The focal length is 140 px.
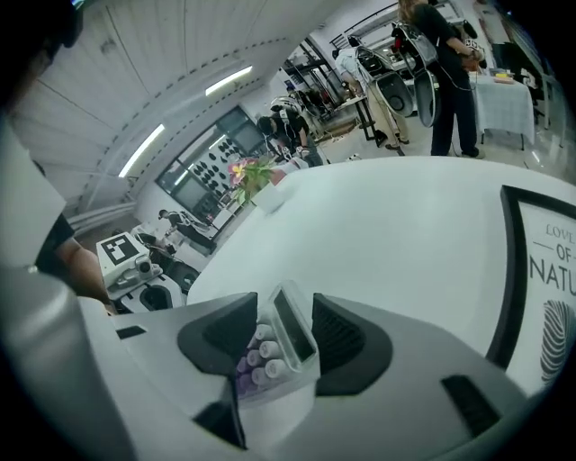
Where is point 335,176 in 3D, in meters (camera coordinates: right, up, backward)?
(0.107, 0.119, -0.291)

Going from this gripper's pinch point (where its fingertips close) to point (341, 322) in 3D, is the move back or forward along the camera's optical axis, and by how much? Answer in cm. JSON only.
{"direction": "back", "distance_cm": 3.2}

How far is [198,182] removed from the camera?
12.054 feet

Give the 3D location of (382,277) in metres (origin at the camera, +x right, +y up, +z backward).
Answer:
(0.095, -0.050, -0.116)

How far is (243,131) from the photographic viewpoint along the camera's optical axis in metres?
3.835

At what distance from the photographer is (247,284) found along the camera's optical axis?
242 millimetres

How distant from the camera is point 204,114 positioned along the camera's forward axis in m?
2.903

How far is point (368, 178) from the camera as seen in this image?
0.703 feet

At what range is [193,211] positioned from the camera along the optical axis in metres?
3.740

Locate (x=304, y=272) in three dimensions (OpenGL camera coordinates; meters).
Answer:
(0.023, -0.062, -0.184)

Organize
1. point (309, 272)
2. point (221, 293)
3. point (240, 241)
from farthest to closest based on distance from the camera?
1. point (240, 241)
2. point (221, 293)
3. point (309, 272)

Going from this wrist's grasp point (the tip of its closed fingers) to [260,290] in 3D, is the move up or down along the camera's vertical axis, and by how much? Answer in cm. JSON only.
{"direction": "down", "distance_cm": 5.2}

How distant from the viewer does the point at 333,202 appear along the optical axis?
238 mm

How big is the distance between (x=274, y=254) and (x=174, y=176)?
482.3cm

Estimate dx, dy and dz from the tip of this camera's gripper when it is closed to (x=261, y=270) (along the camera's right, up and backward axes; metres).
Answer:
(-0.044, -0.027, -0.139)

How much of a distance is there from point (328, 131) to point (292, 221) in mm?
4502

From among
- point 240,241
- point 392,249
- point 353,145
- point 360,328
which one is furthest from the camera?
point 353,145

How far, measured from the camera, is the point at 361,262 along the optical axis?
0.141 m

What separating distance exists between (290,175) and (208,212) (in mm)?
4363

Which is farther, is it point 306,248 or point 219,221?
point 219,221

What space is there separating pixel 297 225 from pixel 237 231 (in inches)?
11.26

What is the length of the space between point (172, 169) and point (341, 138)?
189.22 inches

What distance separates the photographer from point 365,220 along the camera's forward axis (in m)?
0.171

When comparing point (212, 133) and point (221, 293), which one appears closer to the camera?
point (221, 293)

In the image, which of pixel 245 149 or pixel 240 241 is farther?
pixel 245 149

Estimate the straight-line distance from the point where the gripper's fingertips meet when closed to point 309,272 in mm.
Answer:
81

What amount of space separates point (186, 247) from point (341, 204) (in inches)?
166.45
